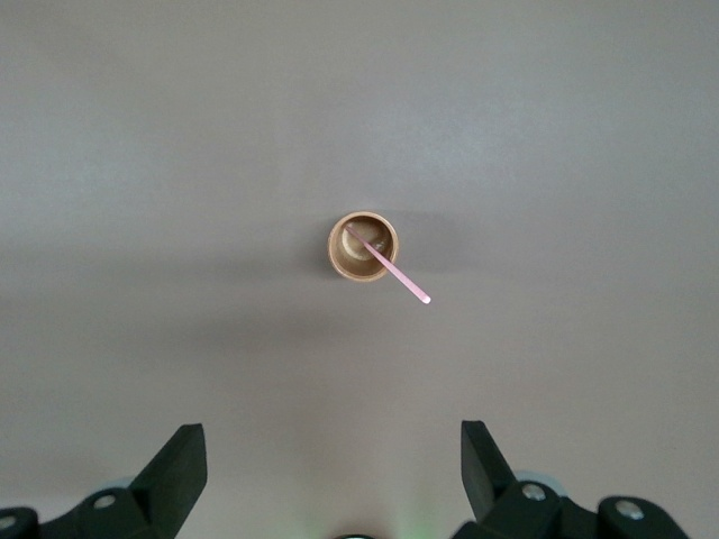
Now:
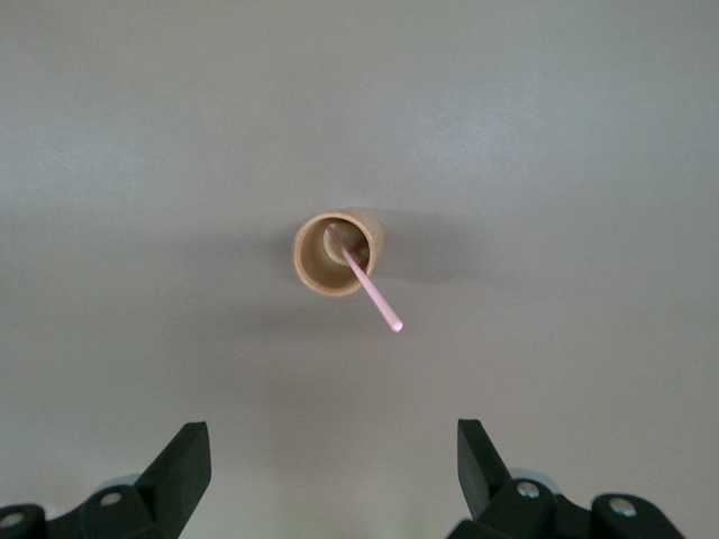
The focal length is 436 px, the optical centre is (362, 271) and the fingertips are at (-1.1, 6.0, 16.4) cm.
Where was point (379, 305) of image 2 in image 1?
[408, 286]
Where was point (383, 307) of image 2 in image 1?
[412, 287]
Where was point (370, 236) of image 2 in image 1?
[393, 230]
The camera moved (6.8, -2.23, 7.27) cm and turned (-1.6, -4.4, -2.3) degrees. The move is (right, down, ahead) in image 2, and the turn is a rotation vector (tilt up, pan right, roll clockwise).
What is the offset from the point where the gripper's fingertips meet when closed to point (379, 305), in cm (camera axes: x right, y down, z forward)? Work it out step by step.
Same point in image 1: (408, 286)
Lens distortion: small
Corrected for the turn = (408, 286) rotated by (1.6, 4.4, 2.3) degrees = (442, 276)
Shift in x = 442 - 379 = 63 px
Pixels from centre = 442 - 362 = 80 px
Depth = (focal length * move right - pixels from centre * move ahead) / shift = (436 * 6.8 - 80 * 7.27) / 63 = (2964.8 - 581.6) / 63 = 2383.2 / 63 = 37.8 cm
Right of the camera = (x - centre x) * depth / focal length = (379 - 362) * 37.8 / 436 = 1.5 cm
Down from the camera = (y - centre y) * depth / focal length = (305 - 271) * 37.8 / 436 = 2.9 cm
Offset = (right, down, depth) - fingertips = (1.5, 2.9, 37.8) - (-1.1, 6.0, 16.4) = (2.6, -3.1, 21.4) cm
Between the fingers? no
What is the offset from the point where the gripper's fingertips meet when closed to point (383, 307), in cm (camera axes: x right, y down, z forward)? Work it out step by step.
Same point in image 1: (412, 287)
Lens distortion: small
Corrected for the turn = (412, 287) rotated by (1.6, 4.4, 2.3) degrees = (446, 278)
Shift in x = 446 - 383 = 63 px
Pixels from centre = 446 - 362 = 84 px
Depth = (focal length * move right - pixels from centre * move ahead) / shift = (436 * 6.8 - 84 * 7.27) / 63 = (2964.8 - 610.68) / 63 = 2354.12 / 63 = 37.4 cm
Right of the camera = (x - centre x) * depth / focal length = (383 - 362) * 37.4 / 436 = 1.8 cm
Down from the camera = (y - centre y) * depth / focal length = (307 - 271) * 37.4 / 436 = 3.1 cm
Offset = (right, down, depth) - fingertips = (1.8, 3.1, 37.4) - (-1.1, 6.0, 16.4) = (2.9, -2.9, 21.0) cm
Between the fingers? no
